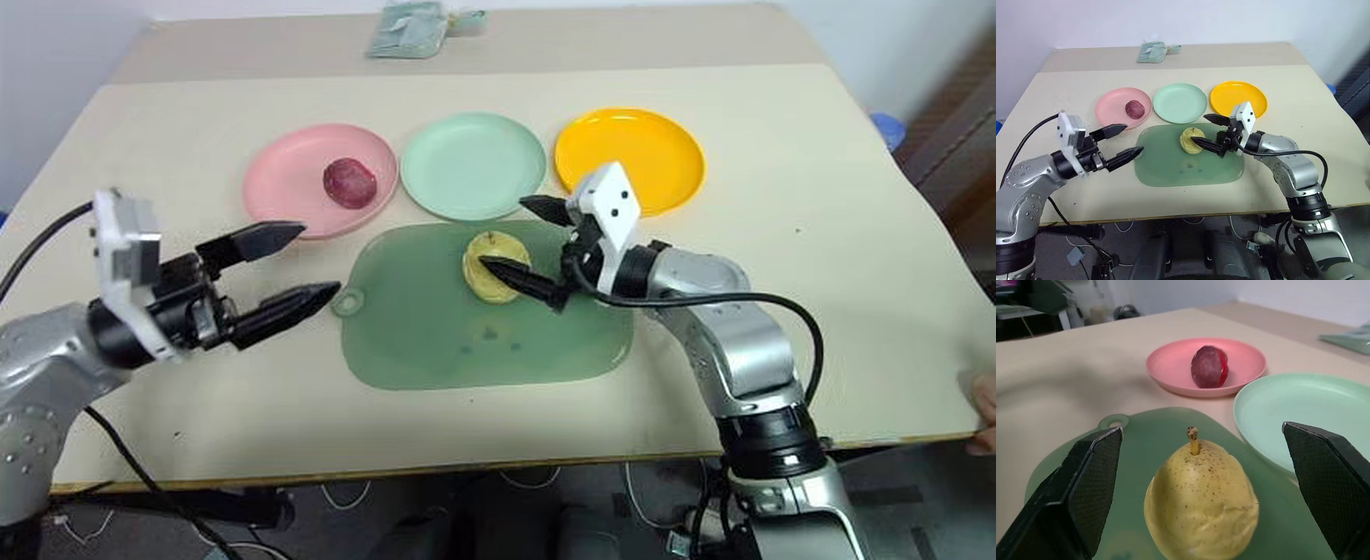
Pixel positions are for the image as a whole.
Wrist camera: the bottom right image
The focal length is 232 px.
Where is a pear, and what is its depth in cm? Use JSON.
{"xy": [1200, 492], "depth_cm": 11.6}
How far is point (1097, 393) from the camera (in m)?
0.350
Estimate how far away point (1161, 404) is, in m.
0.316
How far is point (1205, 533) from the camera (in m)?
0.117
